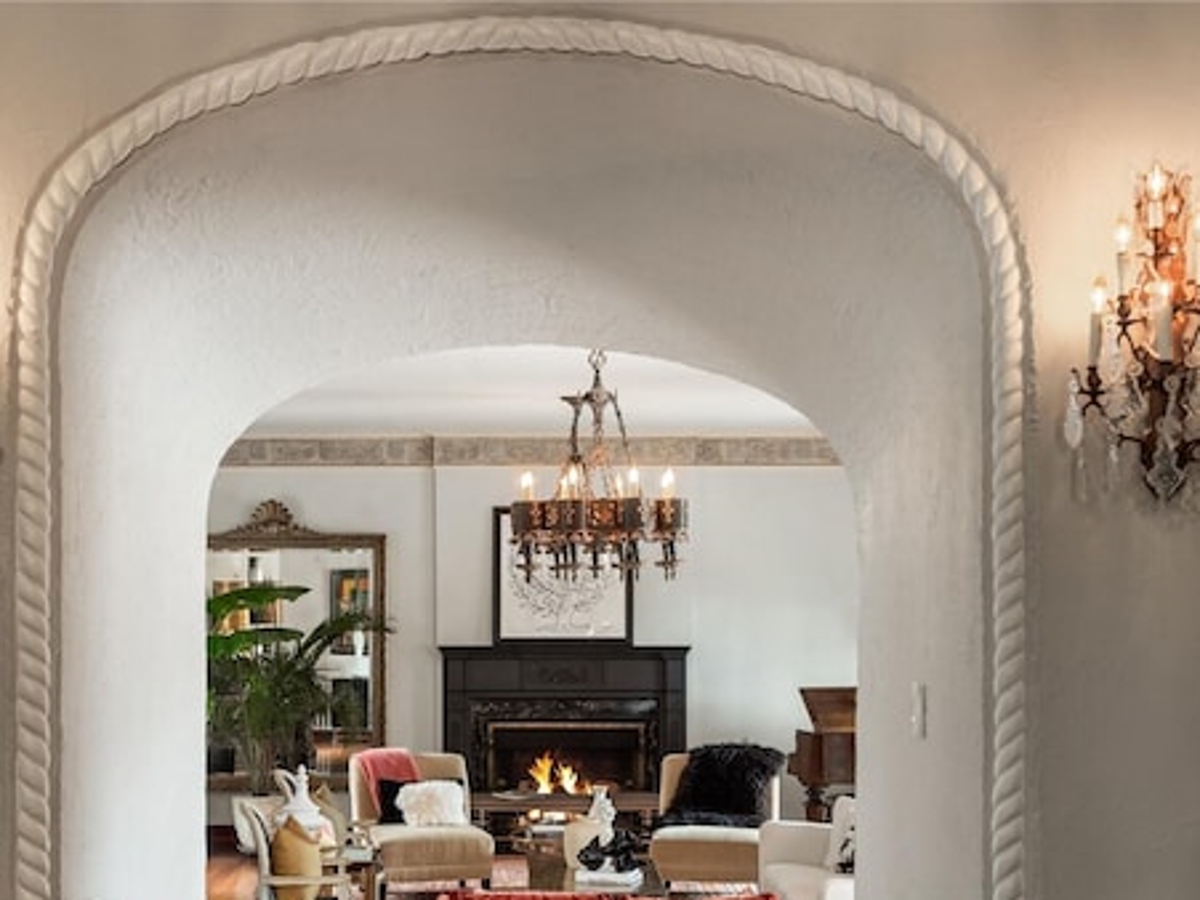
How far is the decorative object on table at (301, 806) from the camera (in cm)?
807.8
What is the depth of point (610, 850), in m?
8.273
